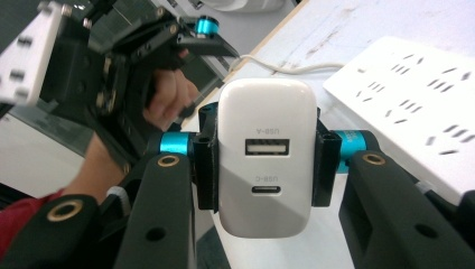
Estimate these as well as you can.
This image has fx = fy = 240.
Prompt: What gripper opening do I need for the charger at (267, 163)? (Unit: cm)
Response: 3.3 cm, roughly.

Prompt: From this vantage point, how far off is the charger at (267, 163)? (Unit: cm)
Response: It's roughly 8.7 cm from the lens.

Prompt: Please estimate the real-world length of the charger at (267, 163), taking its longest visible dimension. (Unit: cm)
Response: Roughly 5.9 cm.

